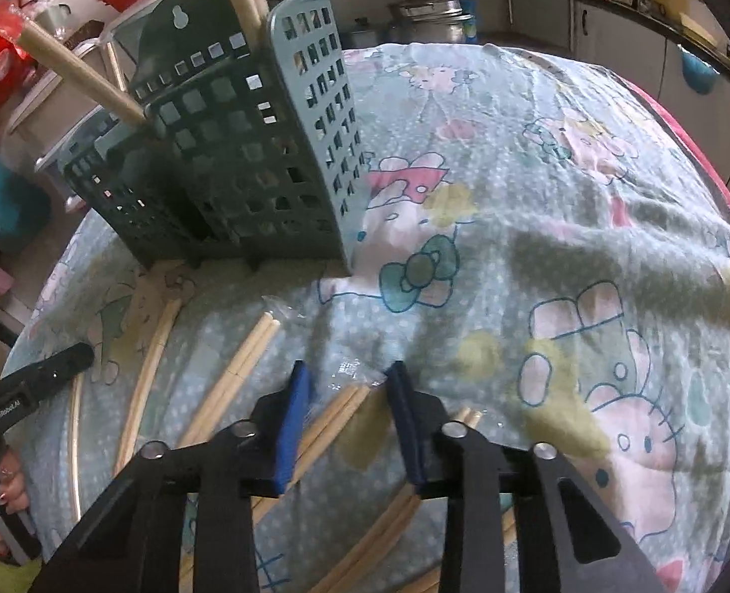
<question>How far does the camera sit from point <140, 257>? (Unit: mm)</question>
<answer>The camera is 184 mm from point <140, 257>.</answer>
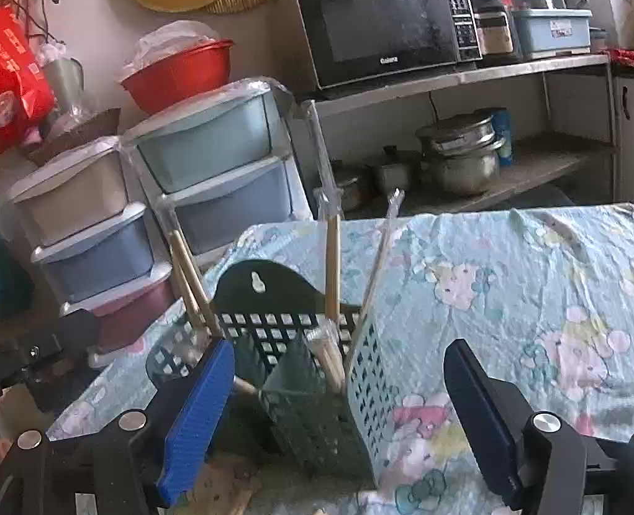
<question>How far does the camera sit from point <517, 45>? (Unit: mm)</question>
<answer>The camera is 846 mm from point <517, 45>.</answer>
